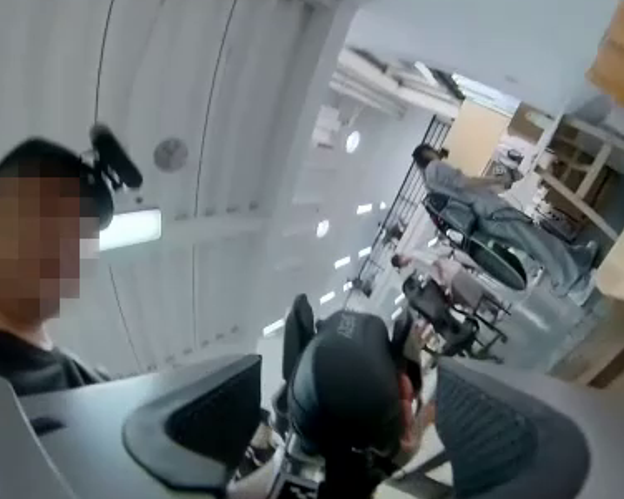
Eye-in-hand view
Q1. Taking the surface at (x=470, y=423) as the reference, how far behind it is the surface at (x=276, y=4) in depth? Use m. Number only.
A1. 1.27

Q2. So how far away from us is the surface at (x=452, y=400) in this picture? Use m. Number only.
A2. 0.08

Q3. Can you estimate how far the surface at (x=291, y=156) is from the surface at (x=452, y=400)? Use m. Number only.
A3. 2.14

Q4. Which is closer: the surface at (x=166, y=118), the surface at (x=170, y=315)?
A4. surface at (x=166, y=118)

Q5. Could you estimate how far the surface at (x=291, y=156) is from the camera? Use m. Number only.
A5. 2.03

Q6. I want to know how far the surface at (x=261, y=106) is from the camera. Use m. Number only.
A6. 1.85

